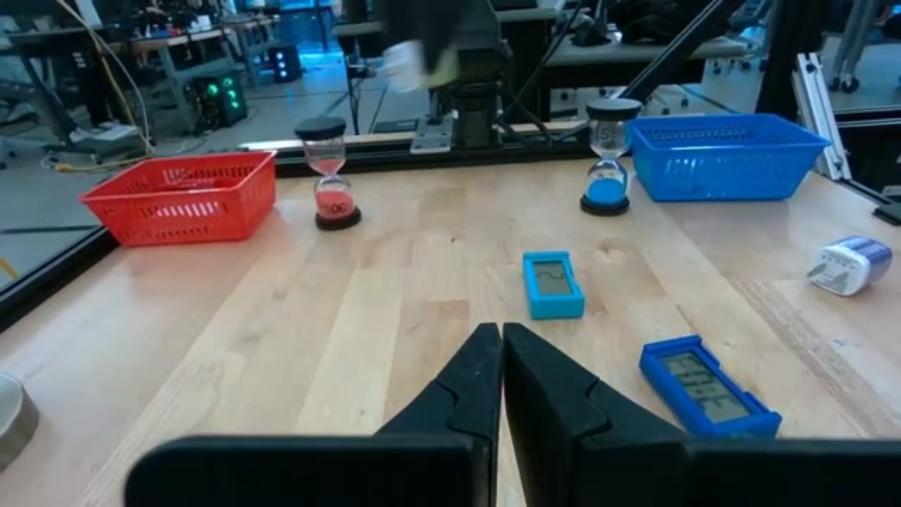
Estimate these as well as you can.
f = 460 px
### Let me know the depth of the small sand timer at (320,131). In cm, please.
about 40.5 centimetres

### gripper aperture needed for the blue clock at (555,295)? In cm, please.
about 3.5 centimetres

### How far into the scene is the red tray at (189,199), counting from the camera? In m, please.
about 0.414 metres

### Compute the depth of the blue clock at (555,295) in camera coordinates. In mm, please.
about 303 millimetres

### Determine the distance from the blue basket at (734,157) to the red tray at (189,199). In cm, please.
about 49.6 centimetres

